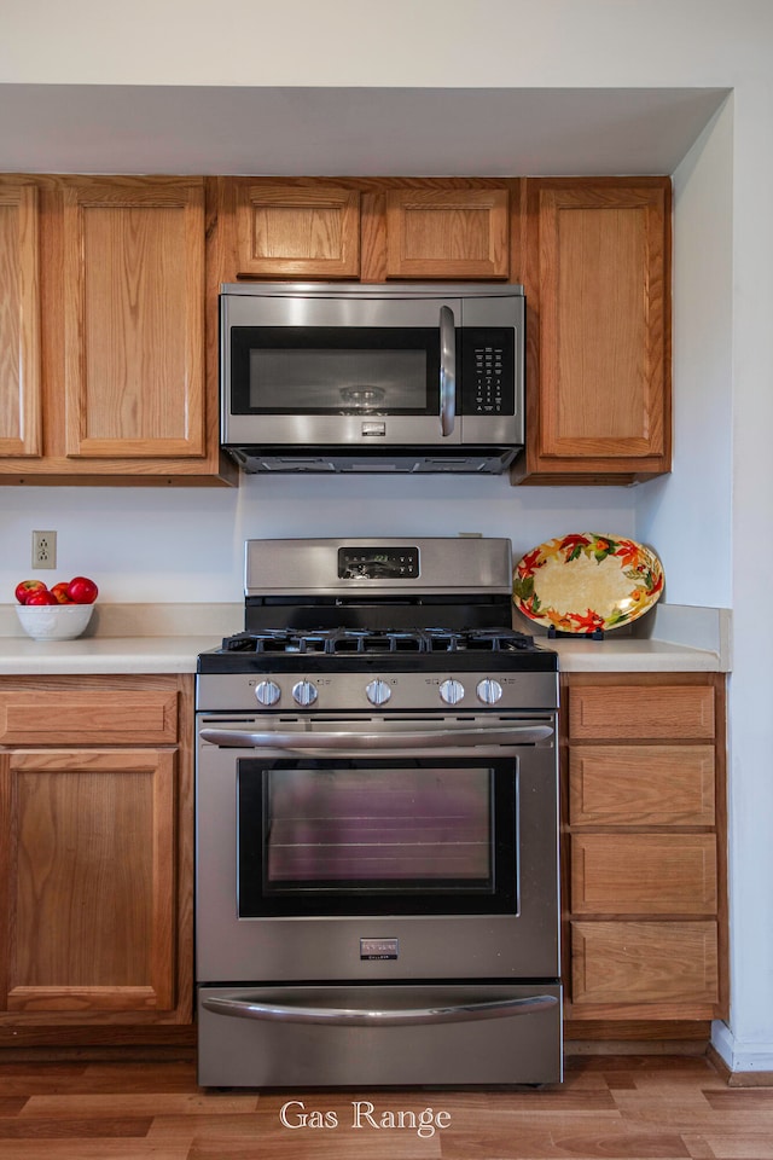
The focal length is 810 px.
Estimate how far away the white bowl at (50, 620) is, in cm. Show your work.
Edges: (17, 618), (92, 617)
Actual size ≈ 20.2 cm
Apparent size = √((92 - 17)² + (618 - 617)²) = 75 px
Distance = focal length · actual size / apparent size = 810 · 20.2 / 75 = 218.2 cm
